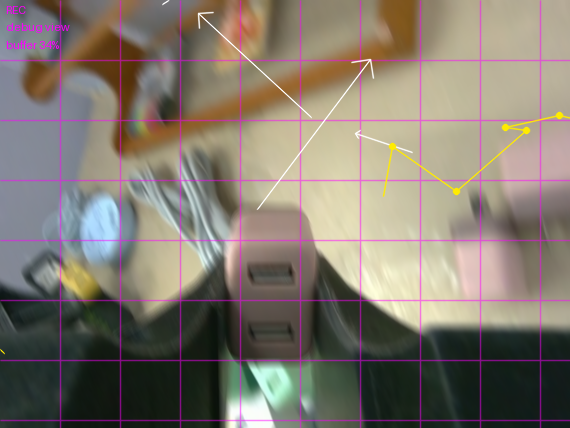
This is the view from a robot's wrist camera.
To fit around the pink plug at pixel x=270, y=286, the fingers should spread 2.5 centimetres.
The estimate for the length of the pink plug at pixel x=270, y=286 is 5.1 centimetres.
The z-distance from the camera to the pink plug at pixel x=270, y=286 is 10.8 centimetres.
